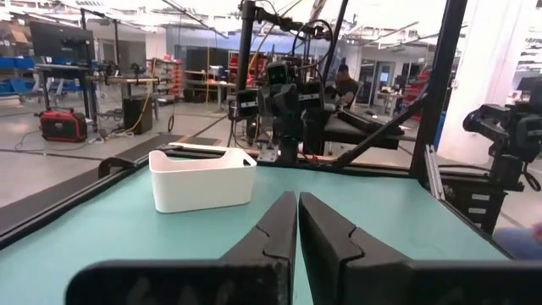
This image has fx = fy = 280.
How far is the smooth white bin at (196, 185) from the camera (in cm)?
46.7
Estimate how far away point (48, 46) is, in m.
3.18
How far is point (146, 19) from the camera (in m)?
4.09
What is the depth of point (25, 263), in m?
0.32
